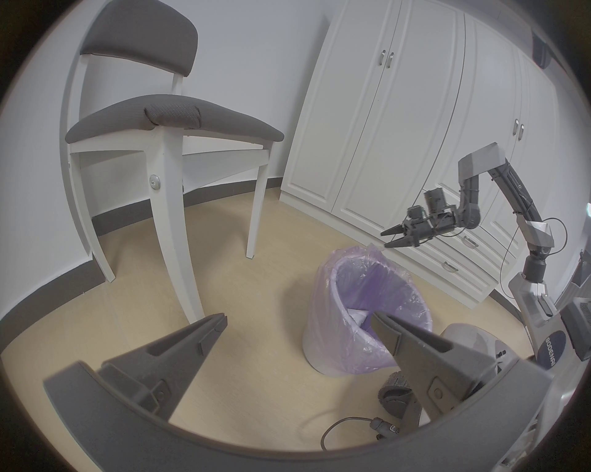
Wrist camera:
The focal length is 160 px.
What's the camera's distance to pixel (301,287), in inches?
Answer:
21.3 in
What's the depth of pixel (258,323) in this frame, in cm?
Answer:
39.0 cm
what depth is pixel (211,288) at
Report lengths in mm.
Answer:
434 mm
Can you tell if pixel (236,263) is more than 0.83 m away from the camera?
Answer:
no
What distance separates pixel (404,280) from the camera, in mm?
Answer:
315 mm
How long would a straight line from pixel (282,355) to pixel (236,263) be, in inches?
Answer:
13.4 in
